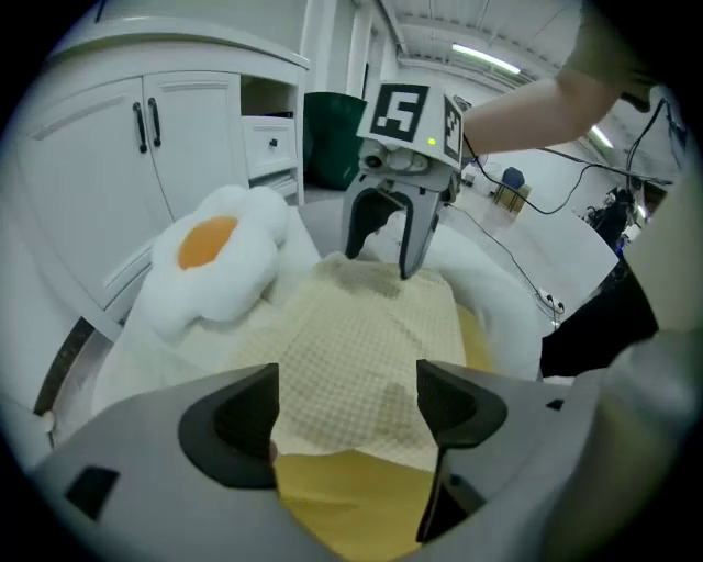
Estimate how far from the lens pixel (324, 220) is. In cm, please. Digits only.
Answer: 39.7
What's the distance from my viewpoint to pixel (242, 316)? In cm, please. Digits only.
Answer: 22.0
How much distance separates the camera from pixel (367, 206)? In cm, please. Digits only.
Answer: 19.5
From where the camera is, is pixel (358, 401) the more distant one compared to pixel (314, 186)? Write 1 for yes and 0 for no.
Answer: 0
